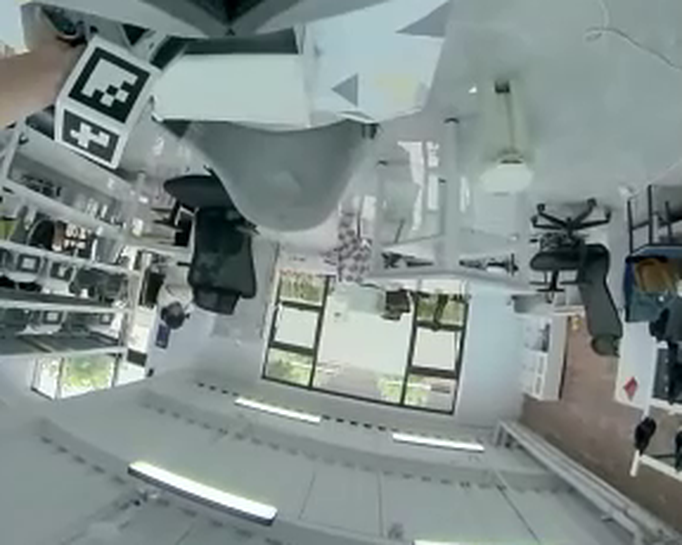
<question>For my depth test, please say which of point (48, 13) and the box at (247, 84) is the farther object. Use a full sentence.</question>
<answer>From the camera's viewpoint, the farther of point (48, 13) and the box at (247, 84) is the box at (247, 84).</answer>
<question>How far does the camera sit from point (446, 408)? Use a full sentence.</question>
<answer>From where the picture was taken, point (446, 408) is about 5.49 m away.</answer>
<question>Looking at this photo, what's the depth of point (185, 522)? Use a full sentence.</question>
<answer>Point (185, 522) lies at roughly 2.50 m from the camera.</answer>
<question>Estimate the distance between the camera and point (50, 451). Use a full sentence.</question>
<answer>The distance between the camera and point (50, 451) comes out to 2.62 m.</answer>
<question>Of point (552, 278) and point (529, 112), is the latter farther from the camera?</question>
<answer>nope</answer>
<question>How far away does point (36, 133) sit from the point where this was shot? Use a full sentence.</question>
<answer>The camera is separated from point (36, 133) by 1.86 m.</answer>
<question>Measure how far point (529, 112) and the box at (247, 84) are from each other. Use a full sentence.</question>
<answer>Taking depth into account, point (529, 112) and the box at (247, 84) are 1.75 m apart.</answer>
